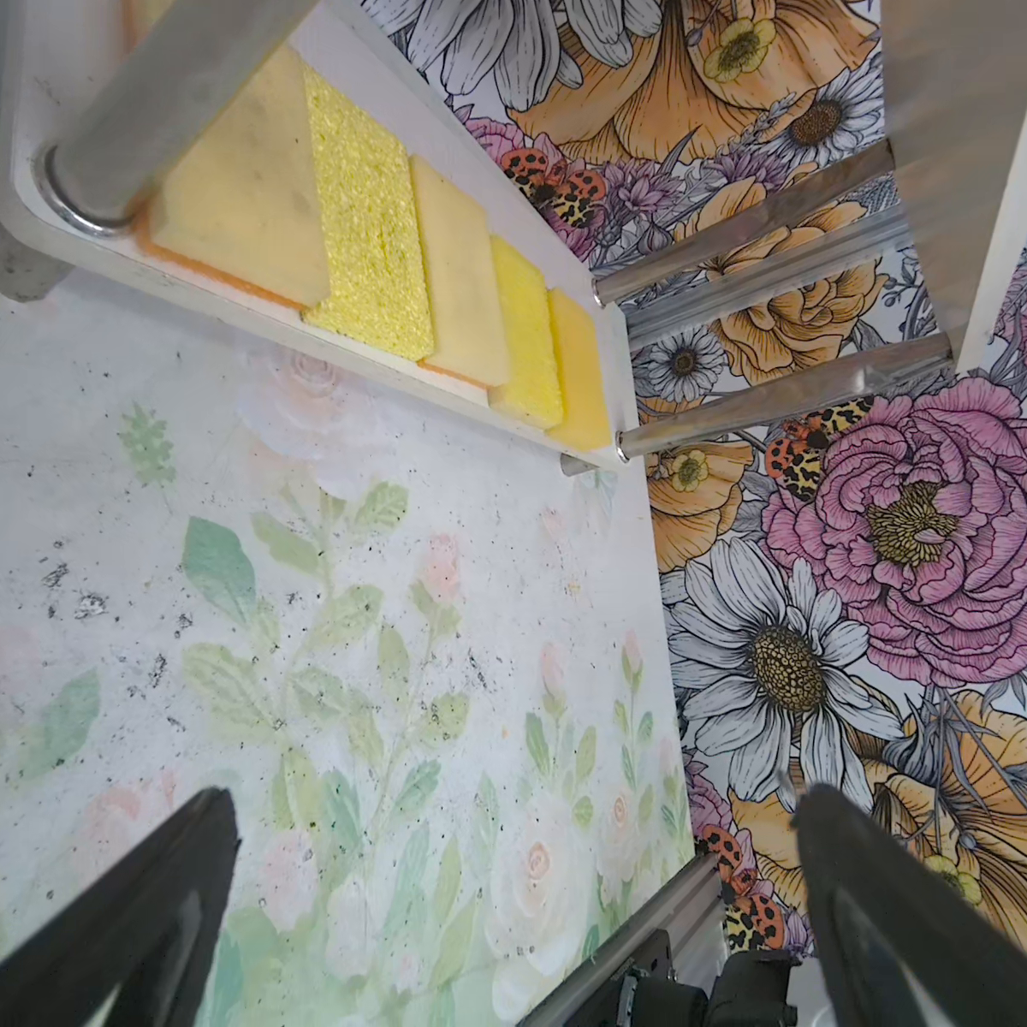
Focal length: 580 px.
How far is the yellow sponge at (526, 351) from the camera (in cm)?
41.6
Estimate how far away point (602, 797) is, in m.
0.533
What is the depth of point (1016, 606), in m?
0.642
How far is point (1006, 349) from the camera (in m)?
0.692
